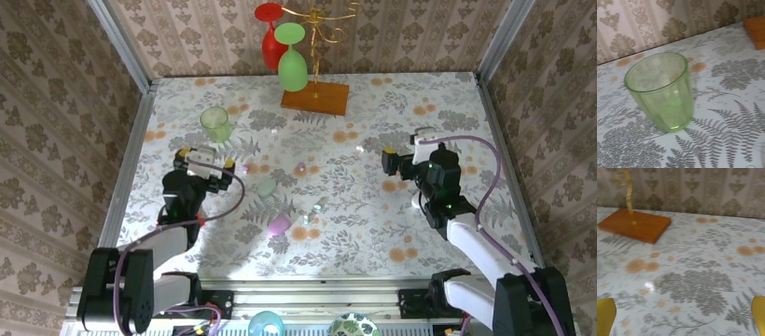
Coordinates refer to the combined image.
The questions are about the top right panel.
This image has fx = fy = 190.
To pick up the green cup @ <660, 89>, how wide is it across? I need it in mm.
72 millimetres

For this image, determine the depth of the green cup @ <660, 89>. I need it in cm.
21.0 centimetres

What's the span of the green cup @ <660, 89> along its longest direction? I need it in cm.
11.1 centimetres

